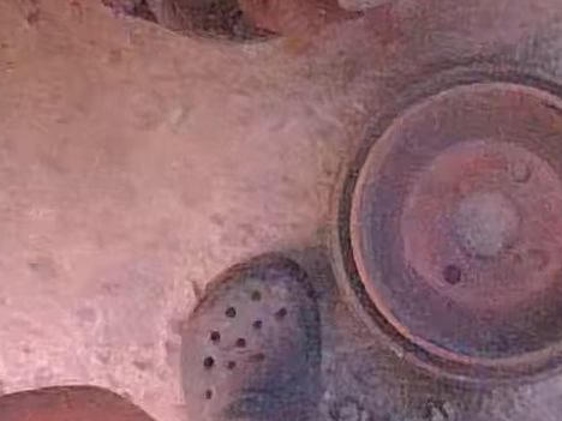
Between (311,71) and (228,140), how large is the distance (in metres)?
0.091

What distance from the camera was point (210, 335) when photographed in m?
0.627

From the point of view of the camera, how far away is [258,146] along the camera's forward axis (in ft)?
2.182

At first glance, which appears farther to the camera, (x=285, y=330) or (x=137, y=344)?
(x=137, y=344)

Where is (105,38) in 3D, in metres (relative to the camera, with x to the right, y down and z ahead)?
(-0.150, -0.147, 0.697)

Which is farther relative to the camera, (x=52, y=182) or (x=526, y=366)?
(x=52, y=182)

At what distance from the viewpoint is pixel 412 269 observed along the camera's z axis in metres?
0.645

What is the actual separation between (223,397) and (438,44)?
13.17 inches

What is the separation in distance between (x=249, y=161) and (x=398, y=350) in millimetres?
202

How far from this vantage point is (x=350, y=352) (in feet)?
2.099

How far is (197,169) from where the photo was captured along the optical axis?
0.678 meters

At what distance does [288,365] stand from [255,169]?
16.6 centimetres

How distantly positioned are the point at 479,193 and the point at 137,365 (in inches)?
12.71

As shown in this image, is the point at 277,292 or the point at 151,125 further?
the point at 151,125

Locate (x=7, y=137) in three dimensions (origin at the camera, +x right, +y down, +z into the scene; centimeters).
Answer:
(-23.6, -6.4, 71.4)

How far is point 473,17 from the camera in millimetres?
644

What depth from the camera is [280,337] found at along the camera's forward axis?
608mm

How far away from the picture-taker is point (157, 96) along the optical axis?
68.8 cm

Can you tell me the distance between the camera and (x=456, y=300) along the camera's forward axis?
63.9cm

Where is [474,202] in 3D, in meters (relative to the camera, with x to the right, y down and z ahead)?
(0.157, -0.007, 0.625)

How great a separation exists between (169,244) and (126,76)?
0.150 meters
